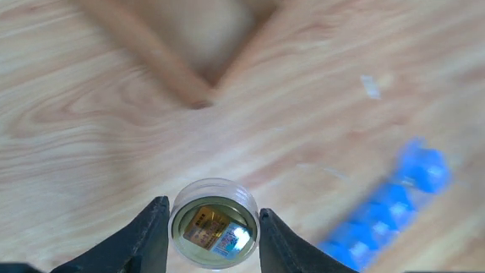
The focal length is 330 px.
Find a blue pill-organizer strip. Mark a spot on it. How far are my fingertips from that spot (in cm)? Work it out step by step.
Where the fingertips would meet: at (219, 210), depth ≈ 14.9 cm
Blue pill-organizer strip: at (421, 177), depth ≈ 32.3 cm
Forward = object depth − fingertip depth = 32.3 − 14.9 = 17.4 cm
Right of the fingertips ≈ 19.9 cm
Down from the fingertips ≈ -1.1 cm
Straight-line distance = √(forward² + right² + down²) = √(17.4² + 19.9² + (-1.1)²) = 26.5 cm
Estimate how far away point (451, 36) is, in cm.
34.3
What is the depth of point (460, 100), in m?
0.36
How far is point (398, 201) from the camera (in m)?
0.31
